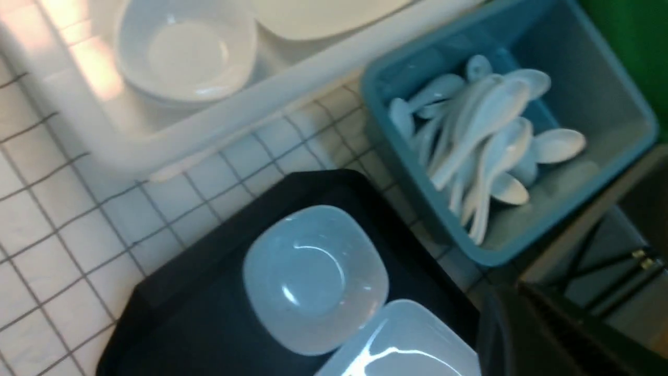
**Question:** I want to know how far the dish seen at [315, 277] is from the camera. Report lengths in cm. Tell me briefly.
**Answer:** Relative to the camera, the dish seen at [315, 277] sits at a depth of 45 cm.

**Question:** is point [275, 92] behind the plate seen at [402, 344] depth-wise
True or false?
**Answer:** false

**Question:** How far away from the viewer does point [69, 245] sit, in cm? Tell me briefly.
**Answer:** The z-distance from the camera to point [69, 245] is 40 cm.

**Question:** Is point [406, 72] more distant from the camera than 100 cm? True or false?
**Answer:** false

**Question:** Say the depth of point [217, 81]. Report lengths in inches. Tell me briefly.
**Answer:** The camera is separated from point [217, 81] by 18 in.

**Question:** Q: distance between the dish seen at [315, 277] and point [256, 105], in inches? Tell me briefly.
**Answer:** The distance separating the dish seen at [315, 277] and point [256, 105] is roughly 7 in.

